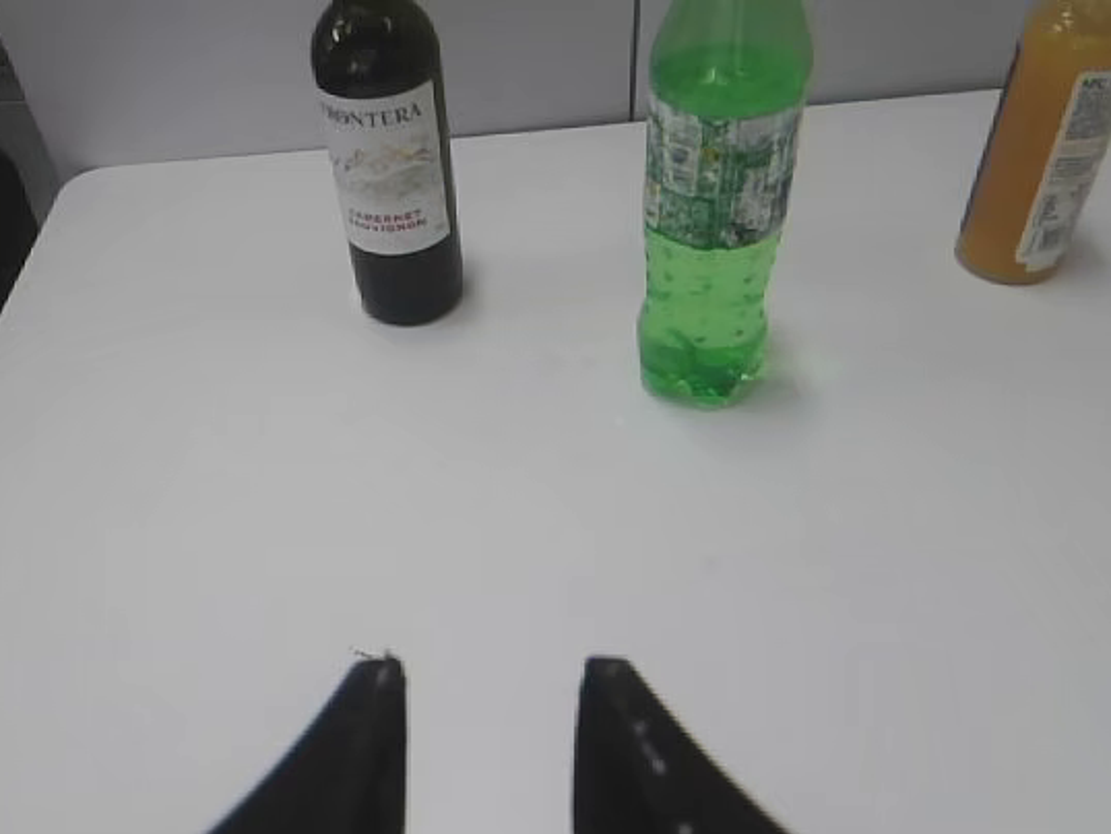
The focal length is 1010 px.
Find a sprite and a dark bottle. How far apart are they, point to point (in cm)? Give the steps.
Sprite: at (715, 207), depth ~ 40.5 cm
Dark bottle: at (391, 168), depth ~ 47.9 cm
Difference in the image plane ~ 14.0 cm
Depth difference = 47.9 - 40.5 = 7.4 cm
Distance = sqrt(difference in the image plane**2 + depth difference**2) = sqrt(14.0**2 + 7.4**2) = 15.8 cm
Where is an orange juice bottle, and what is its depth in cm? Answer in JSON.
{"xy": [1045, 145], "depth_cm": 48.3}
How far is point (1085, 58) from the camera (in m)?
0.447
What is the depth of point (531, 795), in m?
0.367
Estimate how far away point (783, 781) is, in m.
0.365
